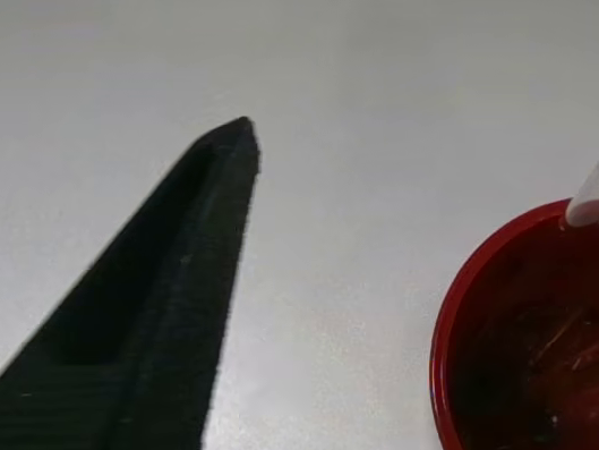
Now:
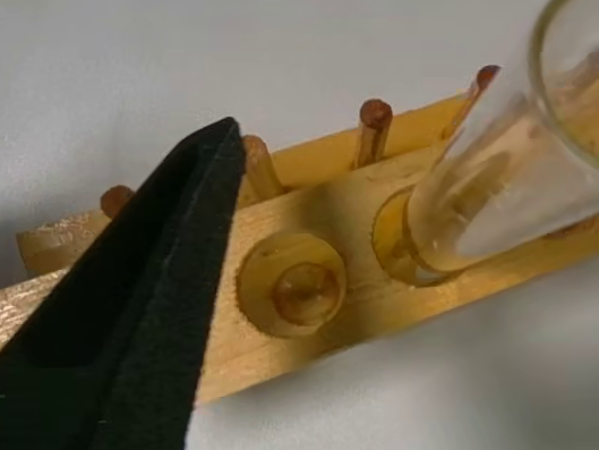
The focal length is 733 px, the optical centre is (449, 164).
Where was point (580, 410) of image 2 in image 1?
out of view
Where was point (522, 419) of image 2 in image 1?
out of view
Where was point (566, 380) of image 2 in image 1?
out of view
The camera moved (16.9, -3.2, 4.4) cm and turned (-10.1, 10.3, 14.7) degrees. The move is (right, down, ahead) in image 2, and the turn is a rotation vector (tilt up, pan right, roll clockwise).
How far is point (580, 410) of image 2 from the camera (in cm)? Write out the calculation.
Same point in image 1: out of view, so can't triangulate
Depth: about 23.7 cm
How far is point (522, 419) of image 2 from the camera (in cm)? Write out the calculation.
Same point in image 1: out of view, so can't triangulate
Depth: about 23.4 cm
